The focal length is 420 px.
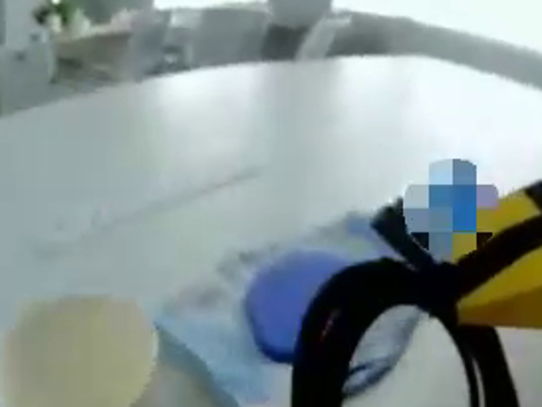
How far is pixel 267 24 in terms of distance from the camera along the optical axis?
2.404m

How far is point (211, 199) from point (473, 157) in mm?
409

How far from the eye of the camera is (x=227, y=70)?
110.5 centimetres

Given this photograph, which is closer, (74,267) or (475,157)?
(74,267)

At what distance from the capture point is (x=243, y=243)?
352mm

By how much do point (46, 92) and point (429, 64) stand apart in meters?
2.465

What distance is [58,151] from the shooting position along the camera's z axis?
0.549 meters

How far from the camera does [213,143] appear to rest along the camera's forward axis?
1.874 feet

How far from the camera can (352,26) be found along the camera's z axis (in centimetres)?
268.7

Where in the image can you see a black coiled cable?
[364,366]

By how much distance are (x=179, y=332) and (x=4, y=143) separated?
0.570 meters

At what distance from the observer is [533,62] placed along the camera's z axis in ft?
6.227

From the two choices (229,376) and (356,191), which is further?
(356,191)

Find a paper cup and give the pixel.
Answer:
(80, 382)

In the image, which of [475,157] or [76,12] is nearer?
[475,157]

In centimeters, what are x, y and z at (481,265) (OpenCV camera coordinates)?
(7.4, 2.1, 13.5)

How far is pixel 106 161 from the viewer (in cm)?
51.1

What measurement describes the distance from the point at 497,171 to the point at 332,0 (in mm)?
2572

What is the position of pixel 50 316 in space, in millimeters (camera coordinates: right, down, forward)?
(-96, 45, 159)
